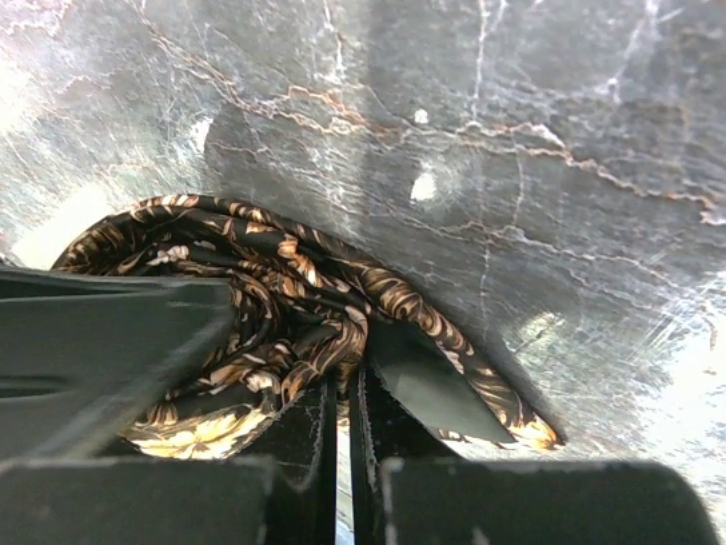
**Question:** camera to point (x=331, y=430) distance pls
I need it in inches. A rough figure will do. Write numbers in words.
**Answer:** four inches

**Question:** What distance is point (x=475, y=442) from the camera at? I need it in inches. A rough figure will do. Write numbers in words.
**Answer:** five inches

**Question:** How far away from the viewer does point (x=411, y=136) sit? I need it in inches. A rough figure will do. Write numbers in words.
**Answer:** three inches

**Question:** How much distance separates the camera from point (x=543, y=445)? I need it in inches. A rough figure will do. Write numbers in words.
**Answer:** five inches

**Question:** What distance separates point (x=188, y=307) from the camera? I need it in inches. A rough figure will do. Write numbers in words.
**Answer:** four inches

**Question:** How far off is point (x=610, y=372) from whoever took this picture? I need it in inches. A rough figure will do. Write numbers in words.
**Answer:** four inches

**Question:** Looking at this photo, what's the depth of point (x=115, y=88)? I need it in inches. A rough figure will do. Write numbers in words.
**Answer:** five inches

